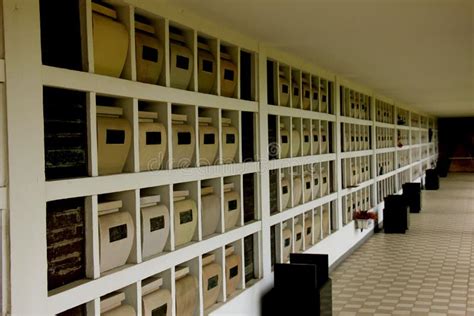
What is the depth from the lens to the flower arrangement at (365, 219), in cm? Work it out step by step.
Edge pixels: (352, 219), (377, 219)
True size parallel to the image plane ~ 21.2 cm
Size in the image = 377 - 352 = 25 px
Focal length ~ 580 px
Distance = focal length * true size / size in the image = 580 * 21.2 / 25 = 491.8 cm
